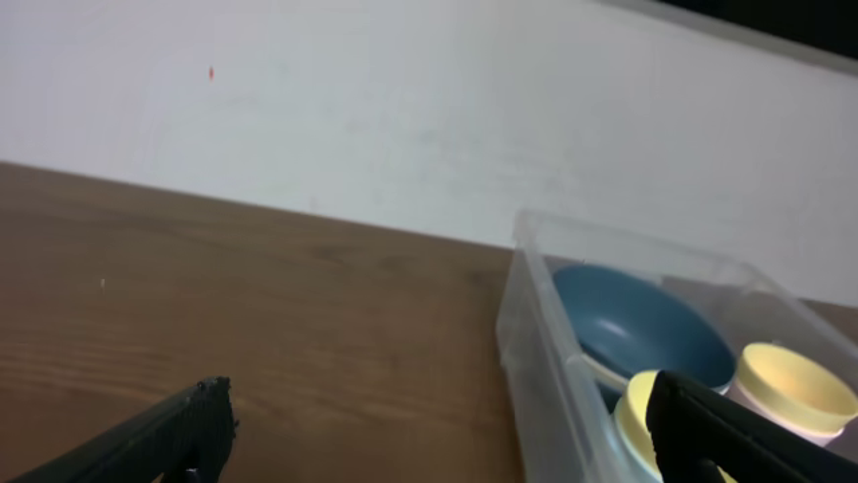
gripper-frame in-plane end effector move to the container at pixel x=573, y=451 - Right: 8.0cm and down: 14.0cm.
the yellow bowl at pixel x=791, y=384 observed depth - 33.1cm.
the light blue cup depth estimate - 44.2cm.
